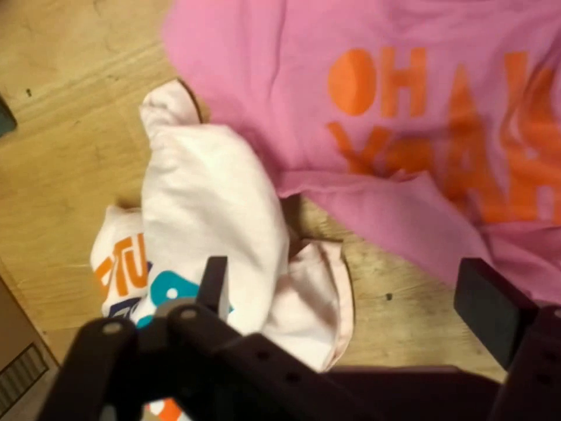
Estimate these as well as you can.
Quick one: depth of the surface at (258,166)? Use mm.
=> Maybe 271 millimetres.
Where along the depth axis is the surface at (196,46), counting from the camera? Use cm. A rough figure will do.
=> Somewhere near 28 centimetres.
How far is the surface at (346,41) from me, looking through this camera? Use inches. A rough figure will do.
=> The depth is 10 inches.
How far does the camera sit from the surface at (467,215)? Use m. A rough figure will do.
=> Depth: 0.28 metres.
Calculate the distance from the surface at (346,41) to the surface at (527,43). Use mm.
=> Close to 99 millimetres.
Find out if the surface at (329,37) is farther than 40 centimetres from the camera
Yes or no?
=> No.
